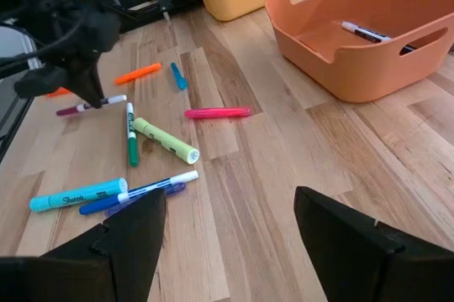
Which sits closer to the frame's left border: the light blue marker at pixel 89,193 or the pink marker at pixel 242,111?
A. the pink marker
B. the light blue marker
B.
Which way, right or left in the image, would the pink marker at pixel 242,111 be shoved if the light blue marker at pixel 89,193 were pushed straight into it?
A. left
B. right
B.
